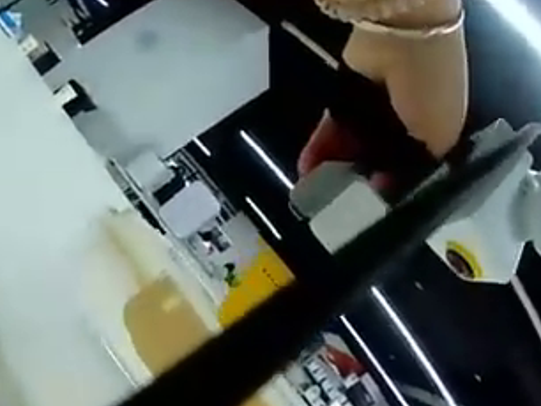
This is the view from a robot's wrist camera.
Can you see whether the spot at <382, 401> or the spot at <455, 355> is farther from the camera? Answer: the spot at <382, 401>
Is it the case that the spot at <60, 270> lies farther from the camera than the spot at <205, 83>? Write 1 for yes and 0 for no. Answer: 0
I'd like to know the distance between the spot at <205, 83> and the spot at <276, 152>. Roughly is fine. Write numbers in words. Answer: one hundred ninety-two centimetres
Find the real distance, not the image one, between the spot at <382, 401> and the spot at <483, 103>. Roughly is fine. Write numbers in words. Answer: four hundred eleven centimetres
What depth would a depth sensor at the camera report for the spot at <207, 152>? Roughly is fine. Write numbers in words. Answer: five hundred two centimetres
what depth is the spot at <276, 152> at
Roughly is fine. Write numbers in words. Answer: four hundred ninety-three centimetres
What's the distance from my viewpoint to the spot at <483, 103>? Roughly is fine. Write numbers in words. Answer: two hundred three centimetres
How much is the distance from the spot at <207, 152> to the spot at <455, 355>? Roughly is fine. Write numbers in words. Answer: four hundred thirteen centimetres
